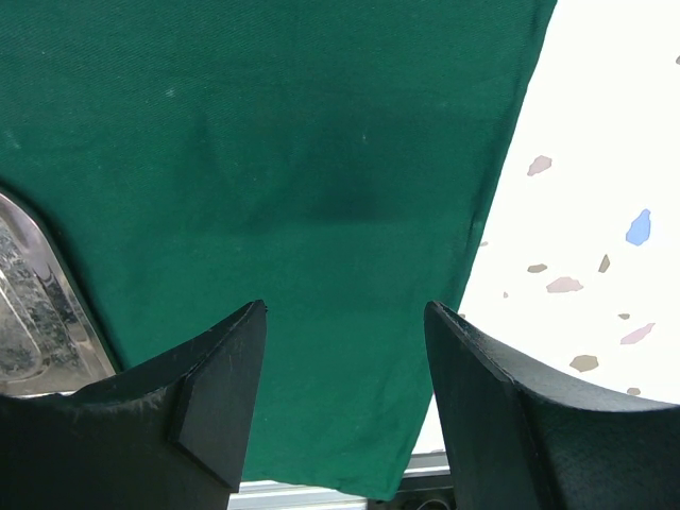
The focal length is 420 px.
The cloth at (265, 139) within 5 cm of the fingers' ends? no
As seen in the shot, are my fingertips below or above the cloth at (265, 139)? below
